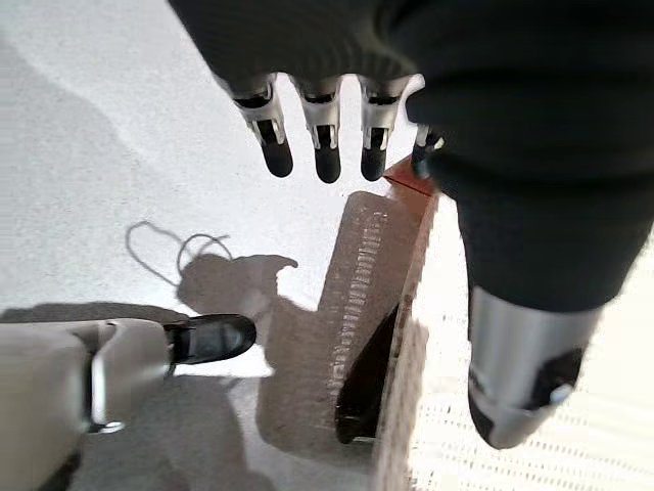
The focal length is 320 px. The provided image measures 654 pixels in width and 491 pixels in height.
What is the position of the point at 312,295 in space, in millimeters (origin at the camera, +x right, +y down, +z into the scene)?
(-37, 54, 547)

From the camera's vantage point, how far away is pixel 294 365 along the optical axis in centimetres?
51.7

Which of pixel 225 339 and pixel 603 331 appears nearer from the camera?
pixel 603 331

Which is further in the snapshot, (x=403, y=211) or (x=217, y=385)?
(x=403, y=211)

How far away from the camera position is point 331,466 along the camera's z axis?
0.496 metres

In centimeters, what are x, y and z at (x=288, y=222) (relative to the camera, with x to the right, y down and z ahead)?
(-8.0, -7.3, 56.1)

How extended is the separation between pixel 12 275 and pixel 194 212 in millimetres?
247

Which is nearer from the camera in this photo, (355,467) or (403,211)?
(355,467)

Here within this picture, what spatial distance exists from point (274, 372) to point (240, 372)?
51 mm

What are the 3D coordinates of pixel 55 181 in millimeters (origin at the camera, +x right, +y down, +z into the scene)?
(-404, -120, 465)

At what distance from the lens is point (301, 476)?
1.583ft

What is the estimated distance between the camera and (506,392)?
0.076 m

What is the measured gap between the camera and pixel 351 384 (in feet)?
1.700

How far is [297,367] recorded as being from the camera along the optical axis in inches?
20.37

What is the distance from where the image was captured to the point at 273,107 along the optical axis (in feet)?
0.443

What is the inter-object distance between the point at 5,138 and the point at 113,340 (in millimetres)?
435

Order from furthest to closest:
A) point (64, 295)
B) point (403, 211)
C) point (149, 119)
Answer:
1. point (403, 211)
2. point (149, 119)
3. point (64, 295)

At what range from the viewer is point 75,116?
0.488 meters

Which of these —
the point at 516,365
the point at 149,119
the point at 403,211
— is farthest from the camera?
the point at 403,211

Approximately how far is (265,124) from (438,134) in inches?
3.89

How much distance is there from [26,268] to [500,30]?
1.948ft

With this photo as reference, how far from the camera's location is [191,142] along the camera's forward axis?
0.534 metres

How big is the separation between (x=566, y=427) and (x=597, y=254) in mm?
318
